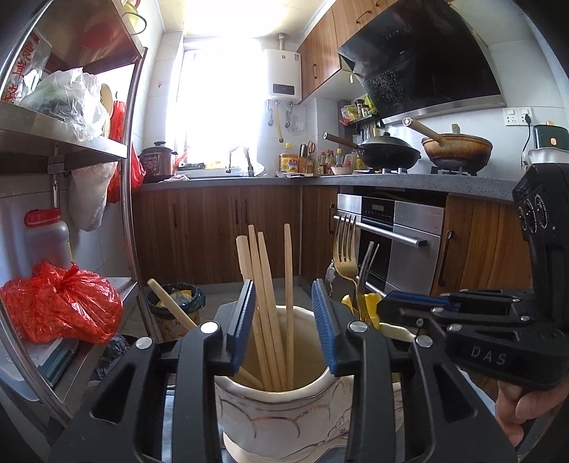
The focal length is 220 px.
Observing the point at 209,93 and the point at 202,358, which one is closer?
the point at 202,358

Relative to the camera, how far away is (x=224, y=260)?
142.1 cm

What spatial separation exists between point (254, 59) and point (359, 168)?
4.979 ft

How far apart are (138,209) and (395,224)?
1.413 m

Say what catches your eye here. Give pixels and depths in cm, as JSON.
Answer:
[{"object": "cream jar", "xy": [281, 410], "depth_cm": 8.1}]

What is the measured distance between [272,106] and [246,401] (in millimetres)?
2100

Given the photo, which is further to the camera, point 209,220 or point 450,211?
point 209,220

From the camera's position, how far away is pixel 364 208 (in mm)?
813

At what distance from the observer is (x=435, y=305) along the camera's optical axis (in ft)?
0.364

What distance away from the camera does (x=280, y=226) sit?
4.834ft

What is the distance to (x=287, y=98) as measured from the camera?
1.694 meters

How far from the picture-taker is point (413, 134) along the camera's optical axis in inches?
42.77

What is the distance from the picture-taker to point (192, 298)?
84.2 cm

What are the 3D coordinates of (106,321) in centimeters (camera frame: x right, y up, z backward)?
(-38.5, -19.3, -33.5)

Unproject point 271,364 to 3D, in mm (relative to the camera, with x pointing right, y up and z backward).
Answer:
(-7, -88, -129)

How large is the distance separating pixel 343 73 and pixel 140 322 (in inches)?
80.46

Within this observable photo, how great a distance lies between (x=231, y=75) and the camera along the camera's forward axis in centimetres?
166.2

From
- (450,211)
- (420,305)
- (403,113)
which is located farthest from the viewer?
(403,113)
